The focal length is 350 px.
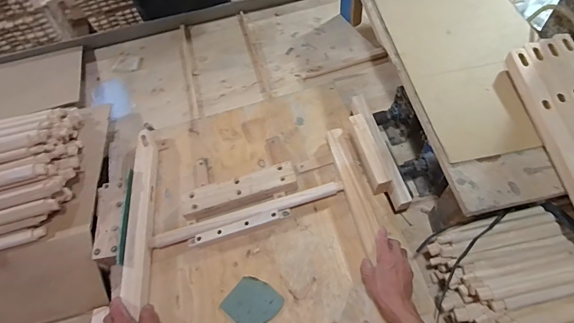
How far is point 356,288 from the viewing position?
702 millimetres

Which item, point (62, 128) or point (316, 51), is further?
point (316, 51)

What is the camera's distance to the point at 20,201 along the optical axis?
734 millimetres

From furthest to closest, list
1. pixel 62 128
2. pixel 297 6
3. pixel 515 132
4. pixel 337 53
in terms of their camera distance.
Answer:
pixel 297 6, pixel 337 53, pixel 62 128, pixel 515 132

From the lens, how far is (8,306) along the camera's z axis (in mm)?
749

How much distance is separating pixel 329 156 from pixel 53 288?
633 mm

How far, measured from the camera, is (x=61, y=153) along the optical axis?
0.816 meters

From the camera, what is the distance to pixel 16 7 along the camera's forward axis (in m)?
1.881

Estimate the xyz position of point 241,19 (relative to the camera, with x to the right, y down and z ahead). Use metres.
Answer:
(-0.144, -0.459, 1.150)

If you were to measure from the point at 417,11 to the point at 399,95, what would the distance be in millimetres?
202

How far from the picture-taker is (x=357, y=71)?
1.005 m

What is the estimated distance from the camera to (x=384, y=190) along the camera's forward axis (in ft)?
2.598

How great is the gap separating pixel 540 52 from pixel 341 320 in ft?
2.150

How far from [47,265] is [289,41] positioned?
2.747 feet

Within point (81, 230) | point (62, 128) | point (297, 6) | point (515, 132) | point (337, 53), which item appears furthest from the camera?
point (297, 6)

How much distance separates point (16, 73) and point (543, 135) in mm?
1381

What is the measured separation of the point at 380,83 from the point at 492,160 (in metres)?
0.430

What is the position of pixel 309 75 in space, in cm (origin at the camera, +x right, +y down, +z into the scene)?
(6.8, -24.9, 101.2)

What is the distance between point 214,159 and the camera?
2.894 feet

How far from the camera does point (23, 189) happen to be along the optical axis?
0.737 m

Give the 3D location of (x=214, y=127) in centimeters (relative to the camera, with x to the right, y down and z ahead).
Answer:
(-18.4, -8.9, 92.9)

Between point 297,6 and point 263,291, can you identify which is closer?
point 263,291

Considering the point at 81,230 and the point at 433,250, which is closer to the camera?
the point at 433,250
